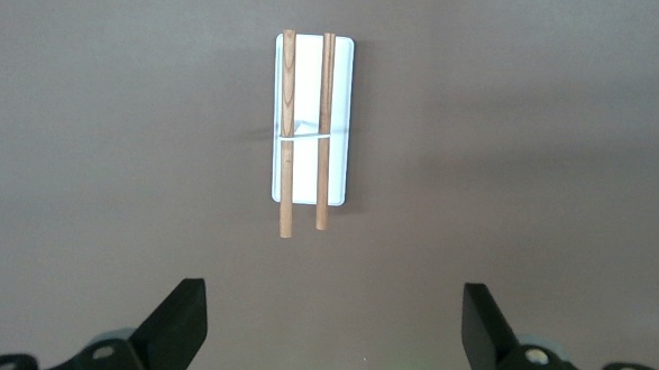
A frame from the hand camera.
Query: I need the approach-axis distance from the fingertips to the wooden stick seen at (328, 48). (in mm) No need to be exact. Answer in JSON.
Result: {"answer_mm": 343}
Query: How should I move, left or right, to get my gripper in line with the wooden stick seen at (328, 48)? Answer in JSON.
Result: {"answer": "left"}
